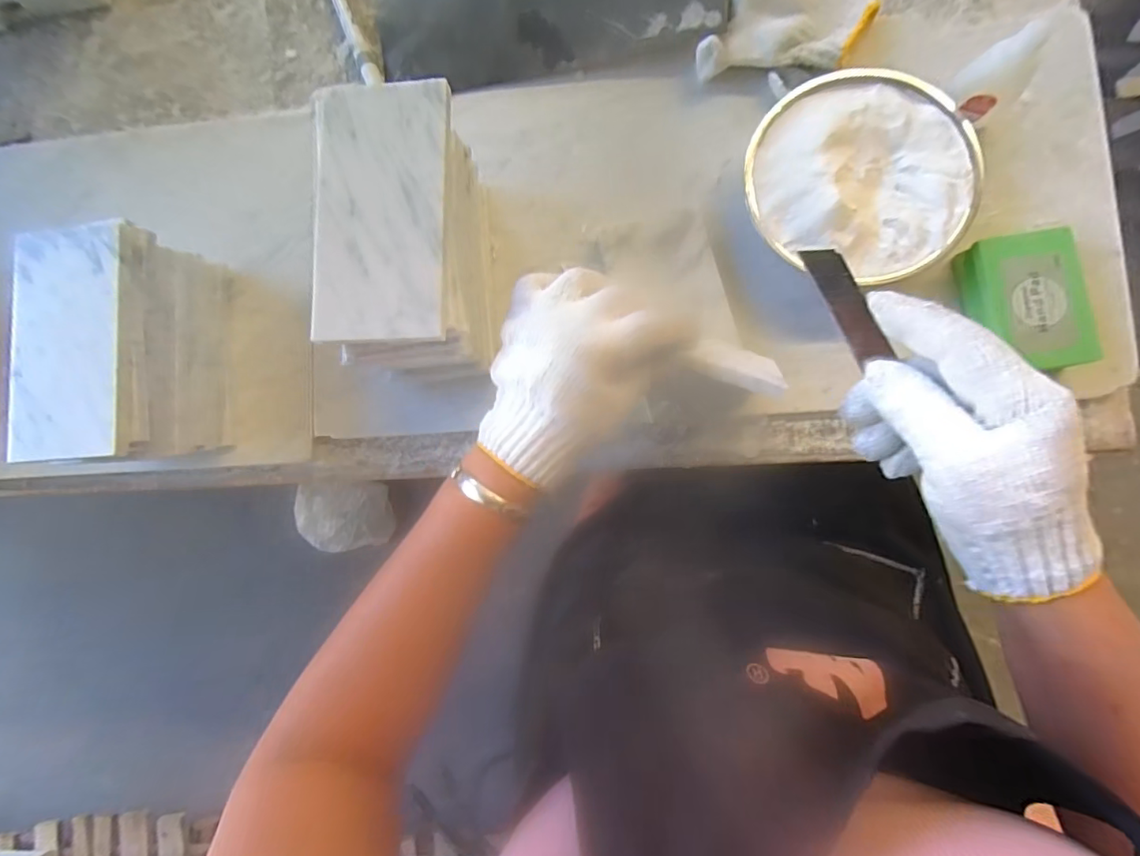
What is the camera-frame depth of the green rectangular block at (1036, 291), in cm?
35.3
